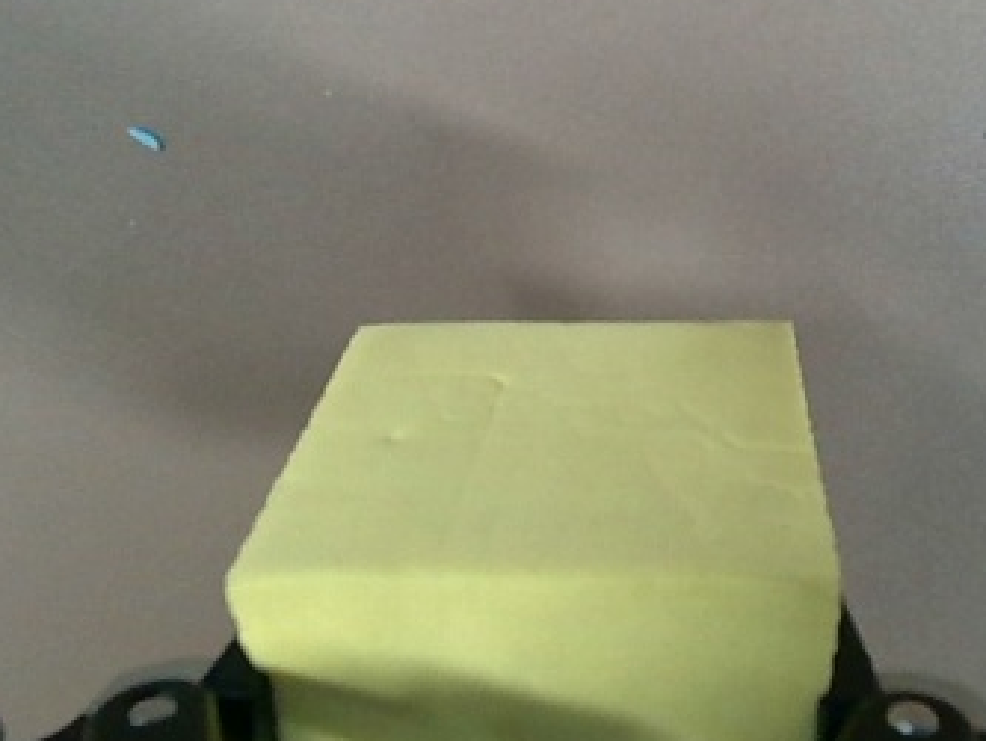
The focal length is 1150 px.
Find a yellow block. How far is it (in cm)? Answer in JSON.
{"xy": [531, 585], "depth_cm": 11.3}
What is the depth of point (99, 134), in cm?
22.7
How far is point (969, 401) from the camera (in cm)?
24.5
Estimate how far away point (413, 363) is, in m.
0.160
